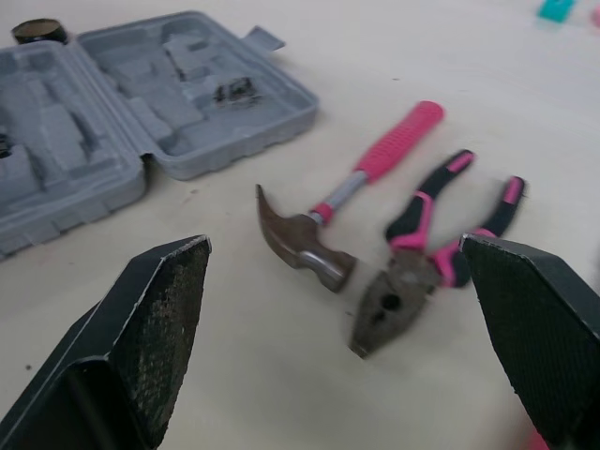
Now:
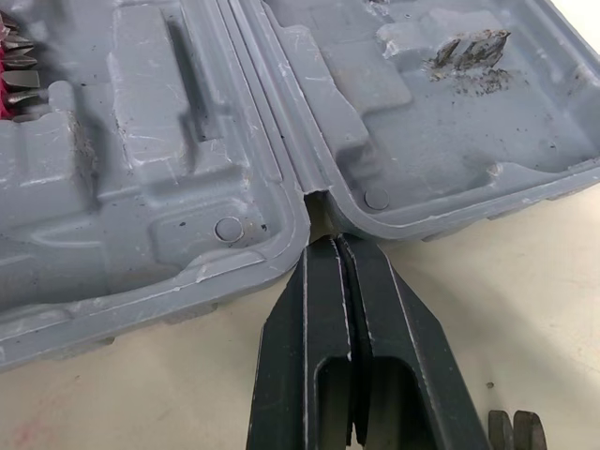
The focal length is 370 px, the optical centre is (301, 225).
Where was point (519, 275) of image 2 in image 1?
[269, 165]
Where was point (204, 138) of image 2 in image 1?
[94, 150]
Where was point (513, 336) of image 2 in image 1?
[268, 188]
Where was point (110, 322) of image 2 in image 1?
[61, 208]
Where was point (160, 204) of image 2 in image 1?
[79, 182]
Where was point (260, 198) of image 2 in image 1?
[125, 162]
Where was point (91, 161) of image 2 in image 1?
[39, 173]
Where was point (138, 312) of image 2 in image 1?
[73, 203]
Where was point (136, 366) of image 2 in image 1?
[80, 240]
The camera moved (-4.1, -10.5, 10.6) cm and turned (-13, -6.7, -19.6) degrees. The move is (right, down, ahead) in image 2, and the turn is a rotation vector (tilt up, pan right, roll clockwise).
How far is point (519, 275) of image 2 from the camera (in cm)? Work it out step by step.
In image 1: (269, 165)
Lens distortion: small
Corrected for the turn = (269, 165) rotated by (13, 6.7, 19.6) degrees = (349, 75)
Parallax in y = 75 - 275 = -200 px
Pixels from centre = 75 - 225 = -150 px
Depth = (focal length * move down - pixels from centre * move ahead) / parallax = (370 * (-10.5) - (-150) * 10.6) / (-200) = (-3885 - (-1590)) / (-200) = -2295 / (-200) = 11.5 cm
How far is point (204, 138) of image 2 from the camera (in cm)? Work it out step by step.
In image 1: (94, 150)
Lens distortion: small
Corrected for the turn = (94, 150) rotated by (13, 6.7, 19.6) degrees = (183, 2)
Parallax in y = 2 - 138 = -136 px
Pixels from centre = 2 - 225 = -223 px
Depth = (focal length * move down - pixels from centre * move ahead) / parallax = (370 * (-10.5) - (-223) * 10.6) / (-136) = (-3885 - (-2363.8)) / (-136) = -1521.2 / (-136) = 11.2 cm
